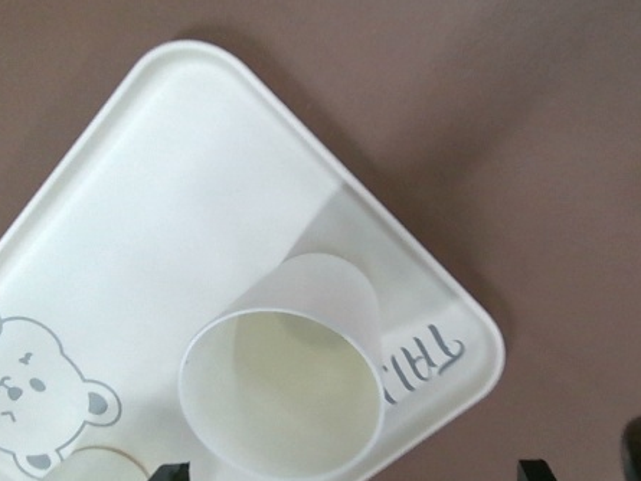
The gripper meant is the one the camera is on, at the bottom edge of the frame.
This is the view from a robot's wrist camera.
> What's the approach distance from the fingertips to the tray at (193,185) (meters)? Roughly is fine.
0.11 meters
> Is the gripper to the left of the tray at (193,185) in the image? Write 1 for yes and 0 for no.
0
